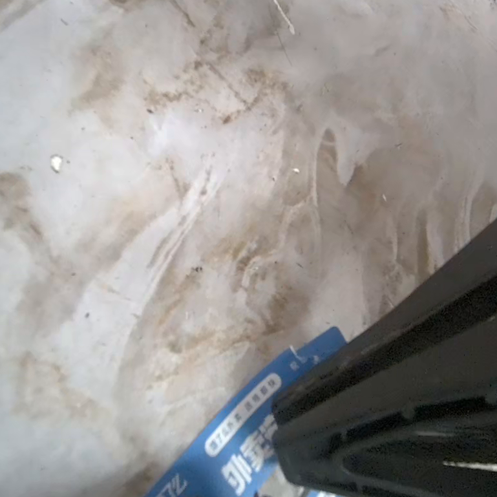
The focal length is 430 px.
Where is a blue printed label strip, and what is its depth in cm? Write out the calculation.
Pixel: (225, 463)
Edge pixels: (212, 420), (271, 473)
Span in the image = √((271 - 212)² + (473 - 420)²) = 79 px
Actual span ≈ 2.0 cm
Distance from the camera = focal length · actual span / span in the image = 430 · 2.0 / 79 = 10.9 cm
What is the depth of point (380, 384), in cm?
8.6
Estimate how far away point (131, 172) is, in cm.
11.7
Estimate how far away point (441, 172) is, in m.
0.186
